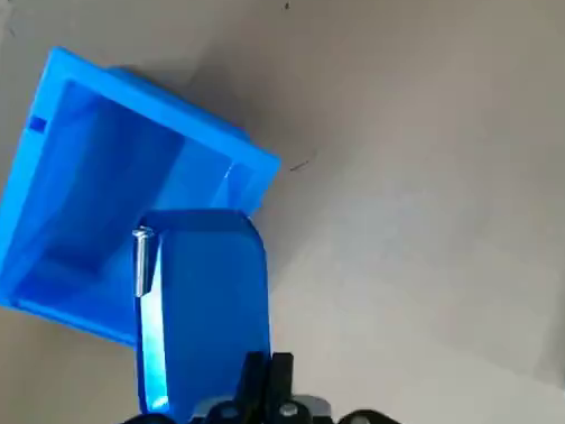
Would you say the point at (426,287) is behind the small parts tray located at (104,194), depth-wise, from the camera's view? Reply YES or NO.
YES
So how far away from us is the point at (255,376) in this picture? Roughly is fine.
0.13 m
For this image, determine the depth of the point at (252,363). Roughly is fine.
0.14 m
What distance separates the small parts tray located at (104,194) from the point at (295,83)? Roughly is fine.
0.15 m
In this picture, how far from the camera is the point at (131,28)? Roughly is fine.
0.26 m
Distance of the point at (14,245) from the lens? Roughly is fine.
0.23 m
